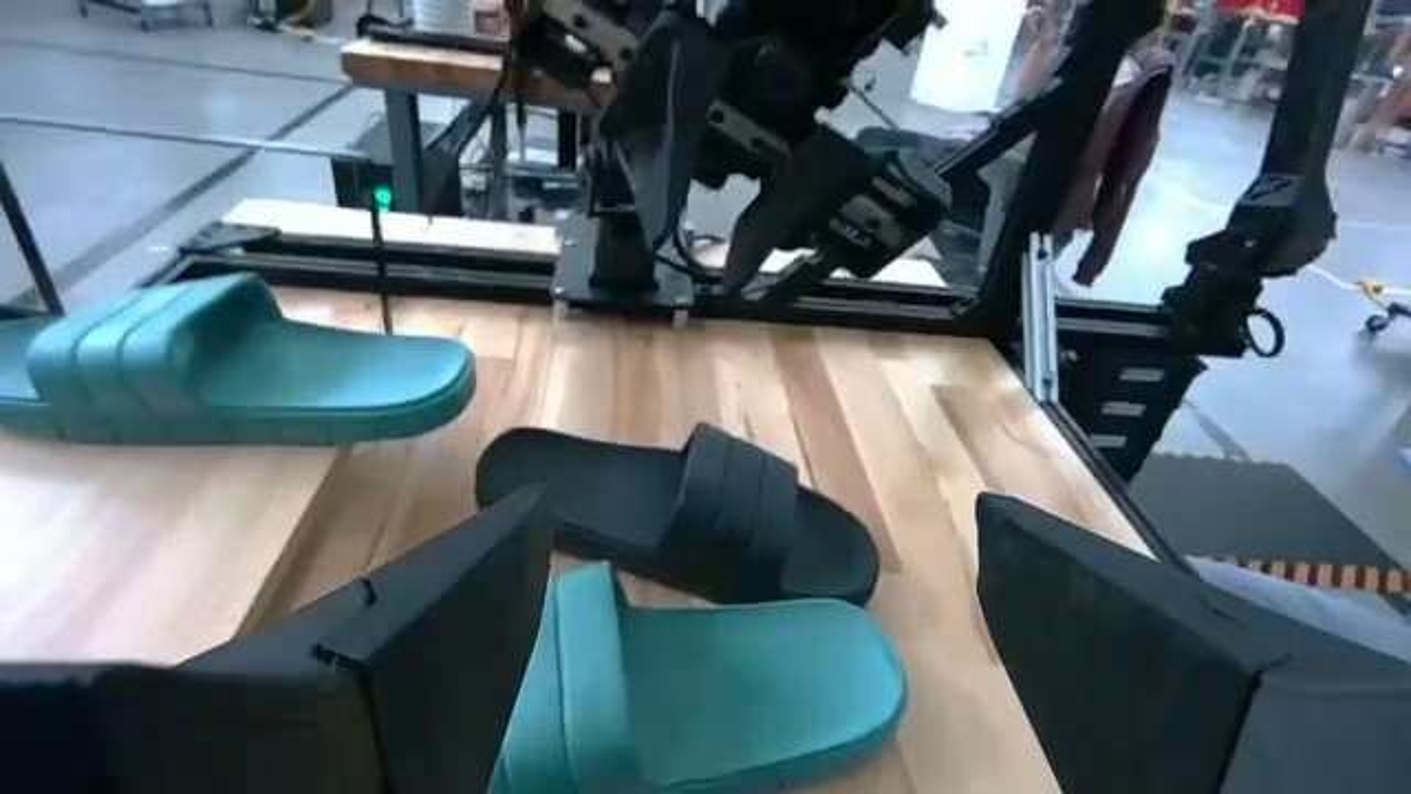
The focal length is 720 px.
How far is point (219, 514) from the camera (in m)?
0.344
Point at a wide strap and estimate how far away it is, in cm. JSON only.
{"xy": [728, 537], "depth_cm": 37.7}
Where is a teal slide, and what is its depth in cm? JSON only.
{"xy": [179, 365], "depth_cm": 35.9}
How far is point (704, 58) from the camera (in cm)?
25.4
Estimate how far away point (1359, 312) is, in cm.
340.2
